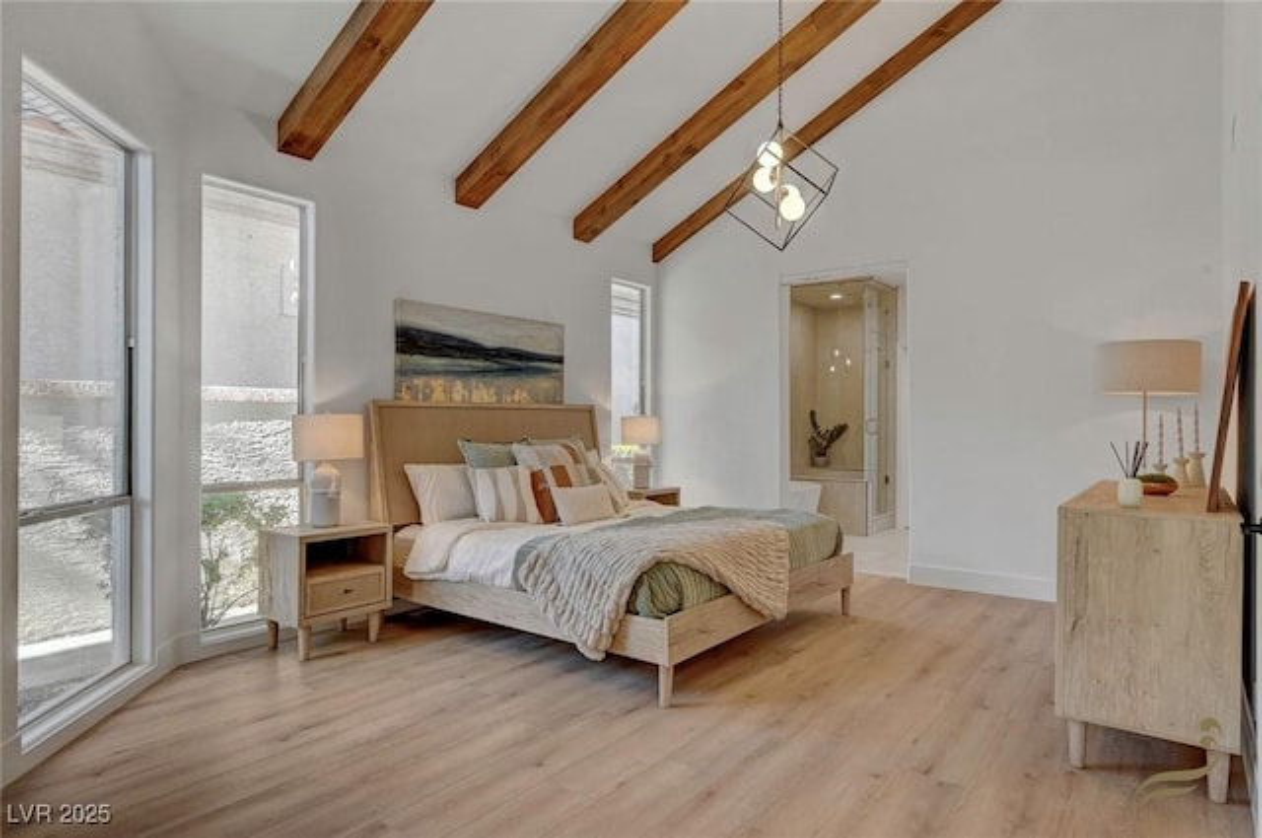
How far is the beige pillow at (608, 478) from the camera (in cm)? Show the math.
Edges: (589, 451), (628, 513)
Actual span: about 46.7 cm
Span in pixels = sqrt((628 - 589)^2 + (513 - 451)^2) = 73 px
Focal length: about 750 px
Depth = focal length * actual span / span in pixels = 750 * 46.7 / 73 = 479.8 cm
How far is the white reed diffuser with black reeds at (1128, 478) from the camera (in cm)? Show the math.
Edges: (1128, 442), (1128, 507)
Actual span: about 21.8 cm
Span in pixels = 507 - 442 = 65 px
Depth = focal length * actual span / span in pixels = 750 * 21.8 / 65 = 251.5 cm
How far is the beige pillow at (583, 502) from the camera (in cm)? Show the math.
Edges: (555, 506), (611, 498)
Actual span: about 32.4 cm
Span in pixels = sqrt((611 - 555)^2 + (506 - 498)^2) = 57 px
Depth = focal length * actual span / span in pixels = 750 * 32.4 / 57 = 426.3 cm
